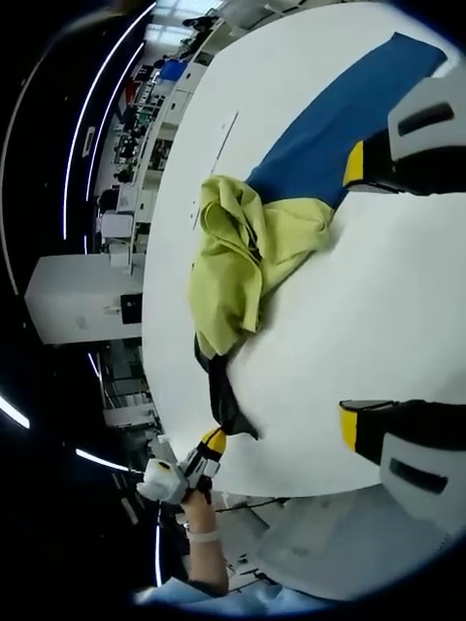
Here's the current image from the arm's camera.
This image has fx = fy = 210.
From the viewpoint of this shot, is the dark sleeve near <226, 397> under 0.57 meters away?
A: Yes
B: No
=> A
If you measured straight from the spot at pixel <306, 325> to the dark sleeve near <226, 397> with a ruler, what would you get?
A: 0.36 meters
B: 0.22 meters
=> B
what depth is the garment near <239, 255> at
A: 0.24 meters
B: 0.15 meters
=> A
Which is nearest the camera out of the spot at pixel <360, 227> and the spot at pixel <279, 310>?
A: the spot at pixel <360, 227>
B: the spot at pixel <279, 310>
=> A
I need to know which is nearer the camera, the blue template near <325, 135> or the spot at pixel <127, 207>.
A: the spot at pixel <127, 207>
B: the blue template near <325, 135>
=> B
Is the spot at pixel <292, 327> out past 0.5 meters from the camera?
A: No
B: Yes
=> A
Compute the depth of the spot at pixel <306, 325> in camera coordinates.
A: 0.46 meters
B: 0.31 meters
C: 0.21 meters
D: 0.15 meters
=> C
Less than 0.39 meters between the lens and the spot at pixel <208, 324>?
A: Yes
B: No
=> A
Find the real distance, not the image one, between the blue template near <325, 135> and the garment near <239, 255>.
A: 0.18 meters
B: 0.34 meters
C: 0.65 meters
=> A
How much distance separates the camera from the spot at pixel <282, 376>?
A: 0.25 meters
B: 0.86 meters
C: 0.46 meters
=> A
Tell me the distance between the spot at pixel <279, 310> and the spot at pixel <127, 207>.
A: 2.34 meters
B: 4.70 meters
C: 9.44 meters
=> A
